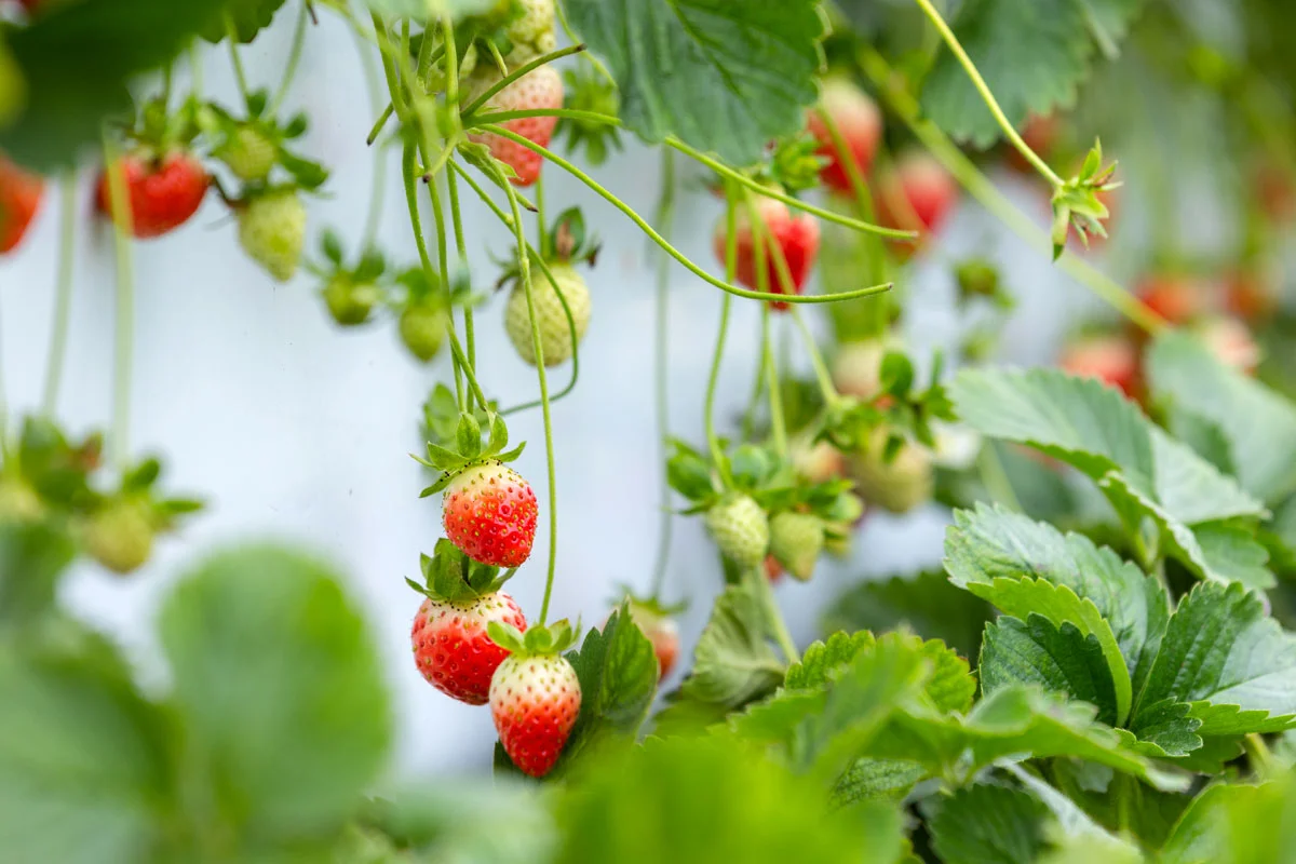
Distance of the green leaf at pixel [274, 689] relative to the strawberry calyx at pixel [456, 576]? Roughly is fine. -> 16 cm.
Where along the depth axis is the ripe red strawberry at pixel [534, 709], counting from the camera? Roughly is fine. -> 50 cm.
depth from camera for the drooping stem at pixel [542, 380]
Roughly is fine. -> 51 cm.
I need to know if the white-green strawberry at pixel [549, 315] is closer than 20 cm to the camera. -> No.
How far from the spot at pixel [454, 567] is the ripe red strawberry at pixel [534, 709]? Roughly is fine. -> 5 cm.
